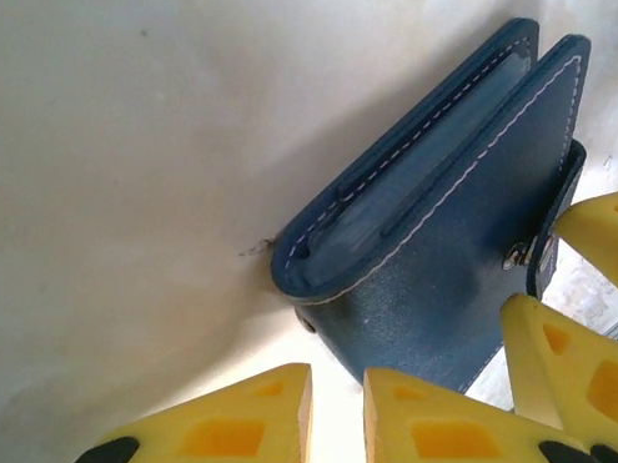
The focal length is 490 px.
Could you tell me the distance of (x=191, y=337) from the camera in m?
0.087

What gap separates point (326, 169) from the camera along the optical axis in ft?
0.284

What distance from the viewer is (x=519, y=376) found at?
0.374ft

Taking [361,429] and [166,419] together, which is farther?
[361,429]

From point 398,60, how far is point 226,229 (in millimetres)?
41

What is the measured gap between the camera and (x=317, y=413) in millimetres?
138

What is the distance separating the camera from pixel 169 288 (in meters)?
0.078

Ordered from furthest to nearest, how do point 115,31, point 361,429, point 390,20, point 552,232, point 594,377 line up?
1. point 361,429
2. point 552,232
3. point 594,377
4. point 390,20
5. point 115,31

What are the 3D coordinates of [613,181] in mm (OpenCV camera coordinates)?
(143, -23, 220)

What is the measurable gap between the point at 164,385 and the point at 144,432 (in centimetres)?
2.1

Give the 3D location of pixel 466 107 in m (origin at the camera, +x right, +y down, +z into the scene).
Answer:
(0.031, -0.024, 0.093)

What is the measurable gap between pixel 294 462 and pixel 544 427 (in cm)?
3.5

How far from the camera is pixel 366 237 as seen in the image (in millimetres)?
81

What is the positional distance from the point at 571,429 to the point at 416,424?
0.041 m

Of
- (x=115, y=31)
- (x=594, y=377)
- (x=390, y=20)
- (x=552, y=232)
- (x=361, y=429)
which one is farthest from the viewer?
(x=361, y=429)

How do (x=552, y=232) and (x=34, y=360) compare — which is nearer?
(x=34, y=360)

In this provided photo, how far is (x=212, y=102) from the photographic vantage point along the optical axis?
65 millimetres

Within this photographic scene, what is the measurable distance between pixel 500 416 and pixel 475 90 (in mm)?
61

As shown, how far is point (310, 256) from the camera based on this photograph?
0.084 metres

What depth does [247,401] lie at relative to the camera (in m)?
0.077

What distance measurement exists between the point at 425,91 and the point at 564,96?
0.030 metres

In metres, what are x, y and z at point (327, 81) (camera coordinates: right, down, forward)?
(0.003, -0.023, 0.076)
